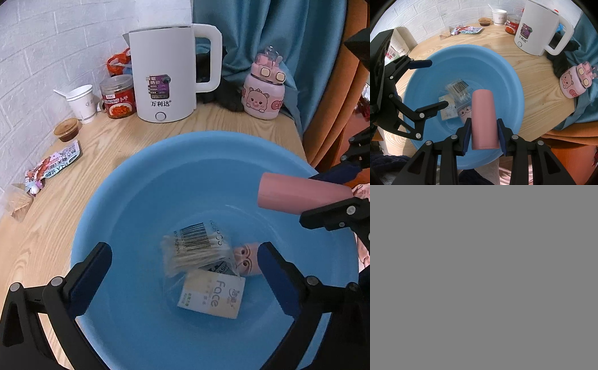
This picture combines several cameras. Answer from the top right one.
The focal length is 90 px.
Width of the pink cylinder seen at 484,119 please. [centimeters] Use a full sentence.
To grasp the pink cylinder seen at 484,119, the gripper must open about 3.1 centimeters.
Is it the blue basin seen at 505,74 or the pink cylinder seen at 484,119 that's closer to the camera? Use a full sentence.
Between the blue basin seen at 505,74 and the pink cylinder seen at 484,119, the one that comes first in depth is the pink cylinder.
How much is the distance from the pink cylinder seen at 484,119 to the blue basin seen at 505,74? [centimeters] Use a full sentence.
The vector from the pink cylinder seen at 484,119 to the blue basin seen at 505,74 has a length of 9.6 centimeters.
